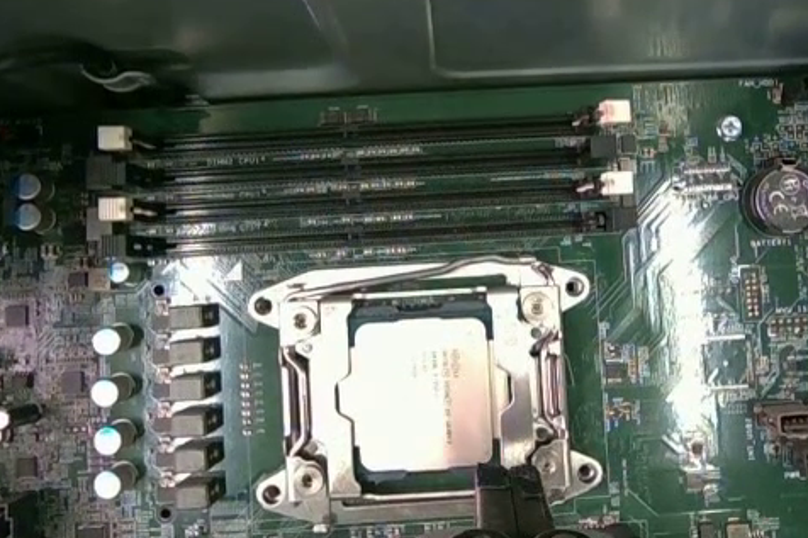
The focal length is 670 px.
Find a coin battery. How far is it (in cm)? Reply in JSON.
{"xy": [783, 197], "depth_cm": 20.3}
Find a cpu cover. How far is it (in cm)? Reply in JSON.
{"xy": [321, 406], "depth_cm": 19.6}
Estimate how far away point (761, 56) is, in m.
0.200
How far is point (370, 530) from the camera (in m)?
0.198
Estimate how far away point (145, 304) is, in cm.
20.3
